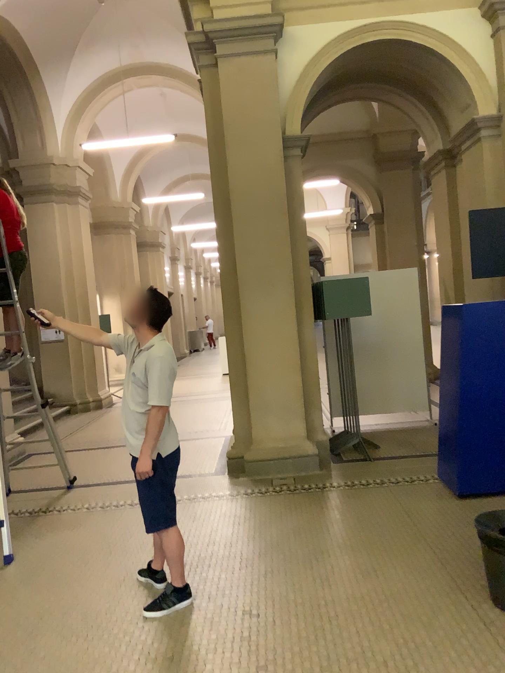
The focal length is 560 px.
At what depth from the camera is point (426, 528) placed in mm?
3713

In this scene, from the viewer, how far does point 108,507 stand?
15.3 feet

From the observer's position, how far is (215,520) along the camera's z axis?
417 cm

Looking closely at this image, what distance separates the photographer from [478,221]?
4328 mm

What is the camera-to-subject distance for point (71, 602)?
3.15 meters

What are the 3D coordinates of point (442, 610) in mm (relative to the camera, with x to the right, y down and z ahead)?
(916, 1340, 2727)

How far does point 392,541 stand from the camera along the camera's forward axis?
11.7 feet

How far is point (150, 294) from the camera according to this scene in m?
2.97

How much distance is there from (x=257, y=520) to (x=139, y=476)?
61.7 inches

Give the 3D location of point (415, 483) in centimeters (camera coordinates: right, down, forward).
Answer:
(133, 122, 459)

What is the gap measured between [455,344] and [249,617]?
2.52m

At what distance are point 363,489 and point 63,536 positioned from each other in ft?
7.71

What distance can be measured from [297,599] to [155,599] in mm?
749

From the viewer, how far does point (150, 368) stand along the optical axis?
2.82 m

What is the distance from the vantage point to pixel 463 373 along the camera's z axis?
419 cm

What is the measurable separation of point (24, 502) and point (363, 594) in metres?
3.09

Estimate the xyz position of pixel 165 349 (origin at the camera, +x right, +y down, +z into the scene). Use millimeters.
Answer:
(-453, 78, 2893)
